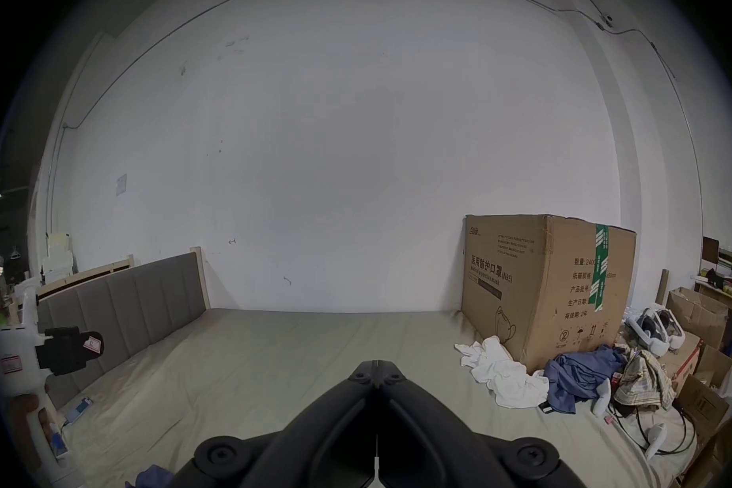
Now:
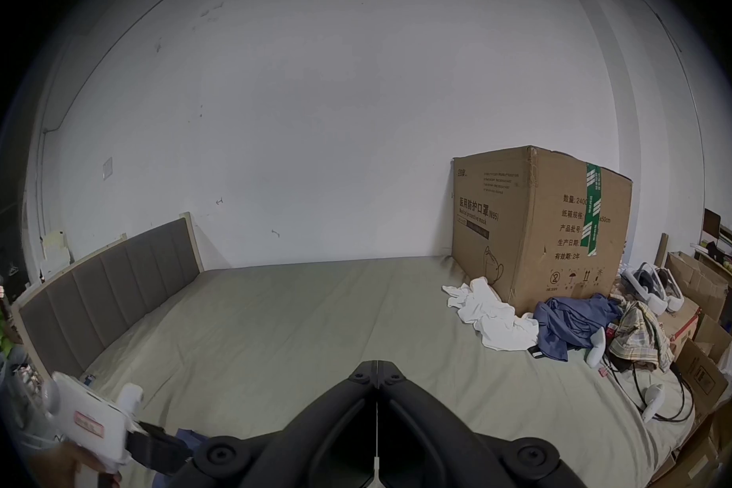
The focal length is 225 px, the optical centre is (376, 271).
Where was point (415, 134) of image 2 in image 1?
[431, 191]
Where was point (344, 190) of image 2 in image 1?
[359, 243]
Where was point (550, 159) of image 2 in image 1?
[564, 225]
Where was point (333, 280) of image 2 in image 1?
[346, 334]
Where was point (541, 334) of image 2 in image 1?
[551, 391]
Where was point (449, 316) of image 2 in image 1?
[463, 377]
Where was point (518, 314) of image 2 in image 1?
[529, 372]
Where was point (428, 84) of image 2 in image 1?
[444, 140]
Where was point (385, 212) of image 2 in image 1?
[398, 267]
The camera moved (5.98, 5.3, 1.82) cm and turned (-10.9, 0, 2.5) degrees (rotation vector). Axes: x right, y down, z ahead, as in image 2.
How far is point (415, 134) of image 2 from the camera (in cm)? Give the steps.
In image 1: (431, 191)
Lens distortion: too large to triangulate
Depth by eye ≈ 92.2 cm
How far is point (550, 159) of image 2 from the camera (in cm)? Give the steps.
In image 1: (564, 225)
Lens distortion: too large to triangulate
Depth by eye ≈ 40.5 cm
